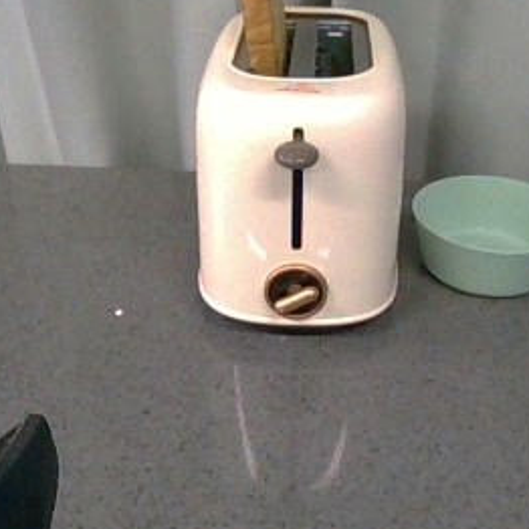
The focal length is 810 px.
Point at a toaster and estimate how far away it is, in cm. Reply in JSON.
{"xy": [295, 148], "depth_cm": 43.9}
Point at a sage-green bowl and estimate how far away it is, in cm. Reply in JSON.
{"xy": [493, 233], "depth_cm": 65.0}
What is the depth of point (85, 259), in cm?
62.0
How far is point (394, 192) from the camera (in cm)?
49.2
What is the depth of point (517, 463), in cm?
43.8
